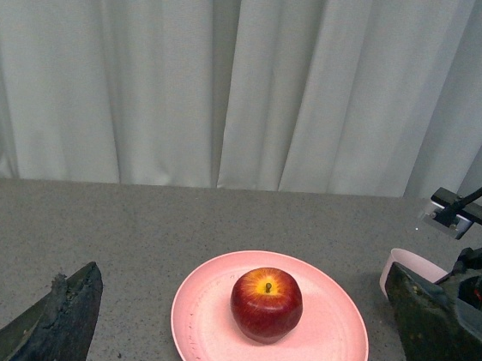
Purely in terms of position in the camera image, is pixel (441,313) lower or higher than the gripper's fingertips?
lower
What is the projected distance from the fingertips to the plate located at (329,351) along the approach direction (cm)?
17.6
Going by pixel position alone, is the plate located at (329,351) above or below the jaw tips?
below
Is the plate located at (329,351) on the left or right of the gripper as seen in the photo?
right
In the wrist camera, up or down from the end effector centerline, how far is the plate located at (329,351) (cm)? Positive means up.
-26.7
